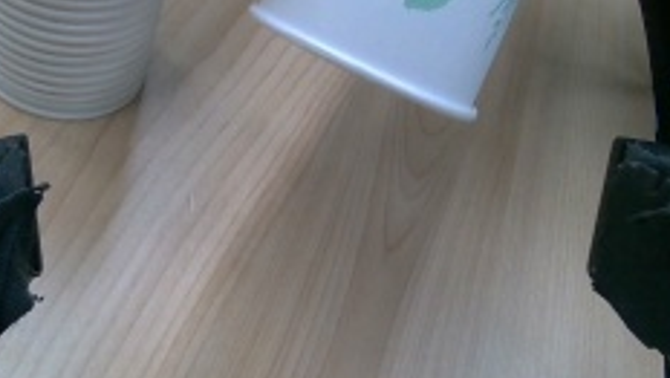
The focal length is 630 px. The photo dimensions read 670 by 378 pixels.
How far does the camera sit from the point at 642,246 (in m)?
0.08

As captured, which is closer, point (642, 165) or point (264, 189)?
point (642, 165)

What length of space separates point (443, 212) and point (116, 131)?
0.484 ft

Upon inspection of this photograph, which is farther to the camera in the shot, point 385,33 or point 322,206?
point 322,206

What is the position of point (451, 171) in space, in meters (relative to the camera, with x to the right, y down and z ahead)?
(0.054, -0.009, 0.308)

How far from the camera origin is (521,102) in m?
0.36

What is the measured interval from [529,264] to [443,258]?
0.04 metres

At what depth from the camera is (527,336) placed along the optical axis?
270mm

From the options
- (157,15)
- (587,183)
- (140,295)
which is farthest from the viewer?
(587,183)

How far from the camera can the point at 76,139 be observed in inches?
9.39

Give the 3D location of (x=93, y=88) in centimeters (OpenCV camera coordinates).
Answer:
(-9.4, -3.9, 23.2)

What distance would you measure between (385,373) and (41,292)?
12.4cm

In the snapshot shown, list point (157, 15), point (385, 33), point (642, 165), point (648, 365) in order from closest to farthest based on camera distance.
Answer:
point (642, 165)
point (385, 33)
point (157, 15)
point (648, 365)

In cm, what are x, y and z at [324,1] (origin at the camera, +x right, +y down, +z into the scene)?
(-0.3, -4.4, 14.7)

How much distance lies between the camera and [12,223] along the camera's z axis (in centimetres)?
8.1

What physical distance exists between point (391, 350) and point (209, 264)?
0.245ft

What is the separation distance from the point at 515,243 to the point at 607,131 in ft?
0.40

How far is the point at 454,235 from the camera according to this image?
0.28 m

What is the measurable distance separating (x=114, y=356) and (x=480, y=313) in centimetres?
14.6

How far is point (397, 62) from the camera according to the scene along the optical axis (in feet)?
0.48

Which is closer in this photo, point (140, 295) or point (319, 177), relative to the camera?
point (140, 295)

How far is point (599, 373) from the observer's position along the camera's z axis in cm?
27.3

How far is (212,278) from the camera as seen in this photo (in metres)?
0.23
